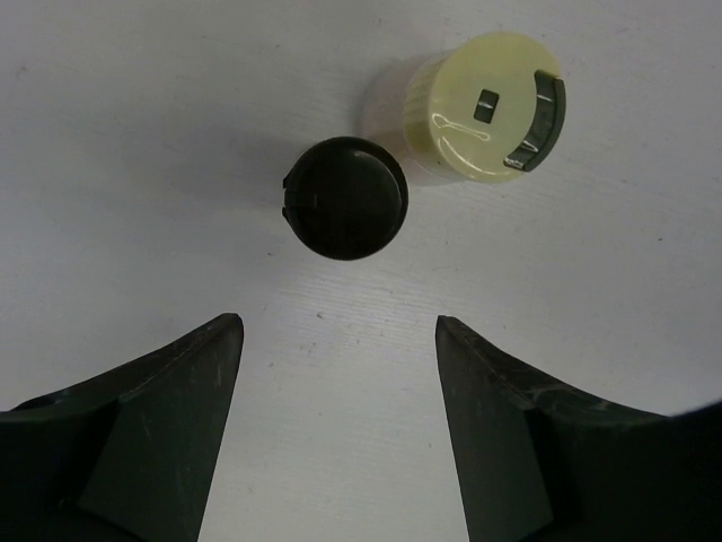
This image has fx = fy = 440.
Check whether the end effector's approach axis comes within 0.05 metres of the cream jar. True or false?
False.

Check whether the end effector's approach axis comes within 0.04 metres of the dark bottle. True or false?
True.

How far ahead of your fingertips is the cream jar, counting only the way the gripper faces, in meters? Number only.
0.049

